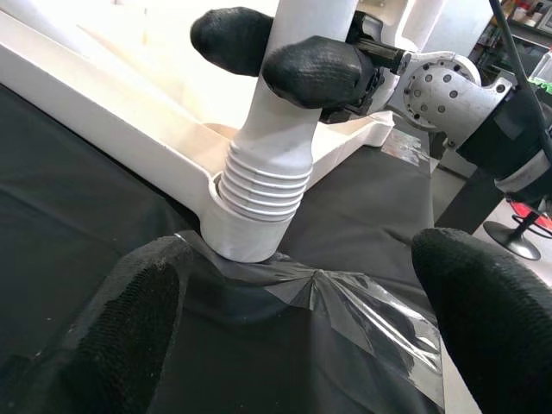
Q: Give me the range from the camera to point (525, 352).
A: 6.2 centimetres.
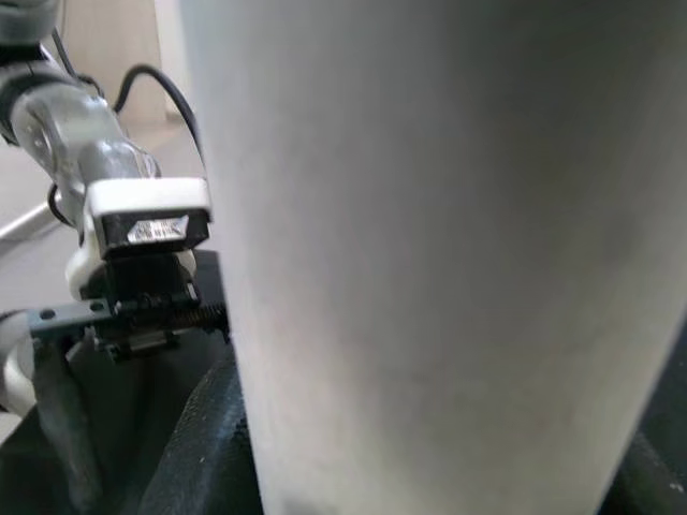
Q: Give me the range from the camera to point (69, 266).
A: 22.8 centimetres.
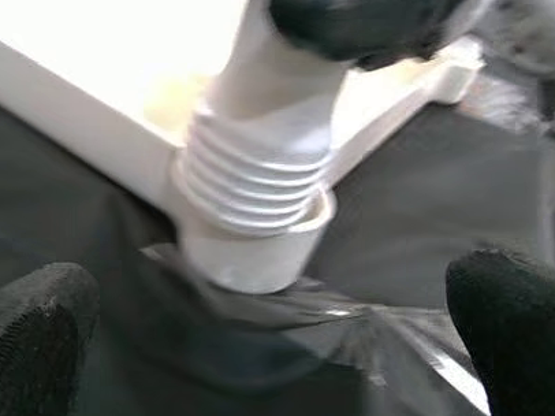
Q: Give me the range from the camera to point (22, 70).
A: 27.1 centimetres.
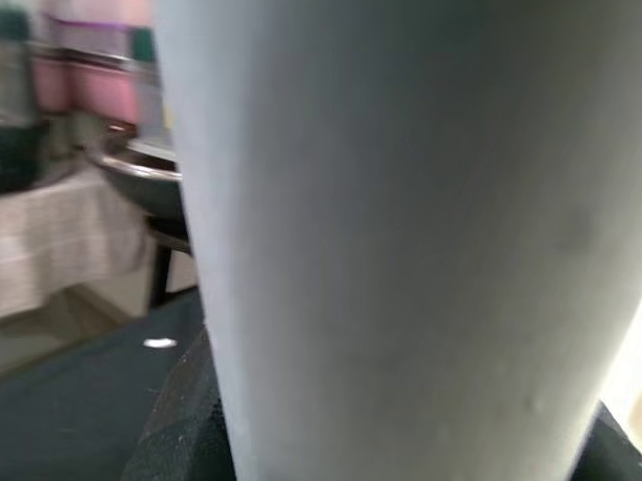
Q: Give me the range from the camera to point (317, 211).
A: 4.6 centimetres.
